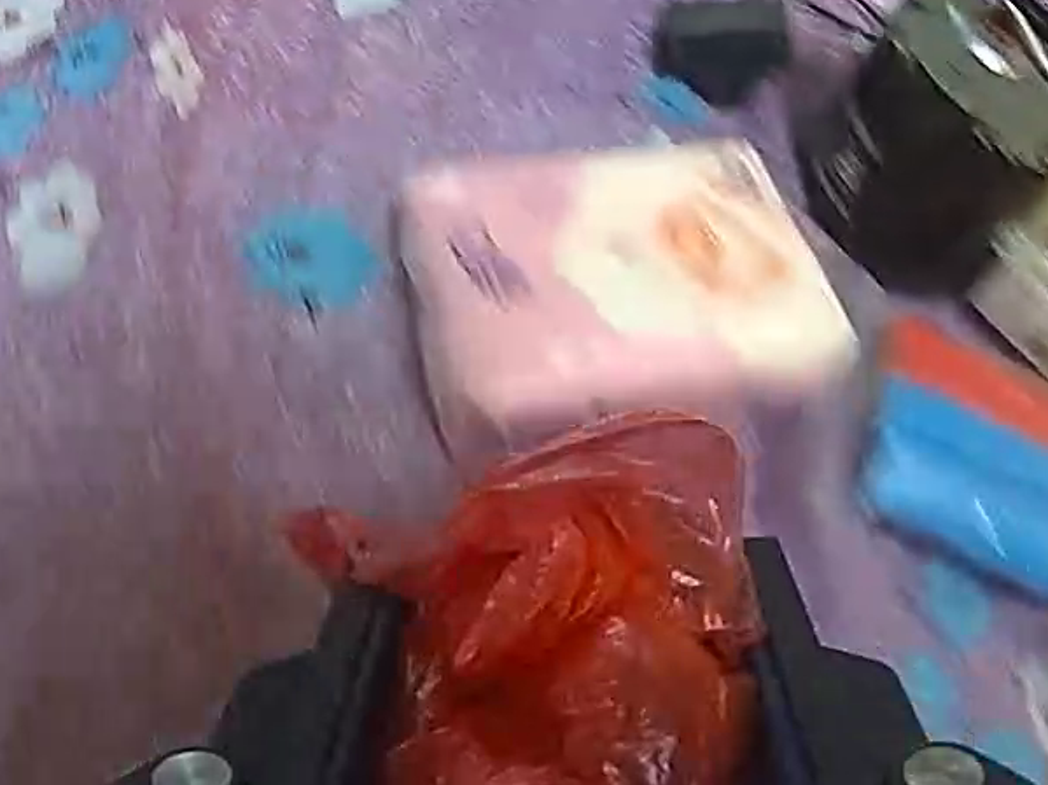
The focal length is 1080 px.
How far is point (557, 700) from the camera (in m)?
0.094
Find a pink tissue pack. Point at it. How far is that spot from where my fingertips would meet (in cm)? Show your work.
Where the fingertips would meet: at (564, 571), depth ≈ 13.1 cm
Pink tissue pack: at (583, 289), depth ≈ 19.5 cm
Ahead = object depth − fingertip depth = 19.5 − 13.1 = 6.4 cm
Right of the fingertips ≈ 0.3 cm
Down from the fingertips ≈ -3.5 cm
Straight-line distance = √(ahead² + right² + down²) = √(6.4² + 0.3² + (-3.5)²) = 7.3 cm
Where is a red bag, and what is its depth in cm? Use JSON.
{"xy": [572, 724], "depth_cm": 9.2}
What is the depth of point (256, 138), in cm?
22.2
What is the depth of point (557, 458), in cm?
11.6
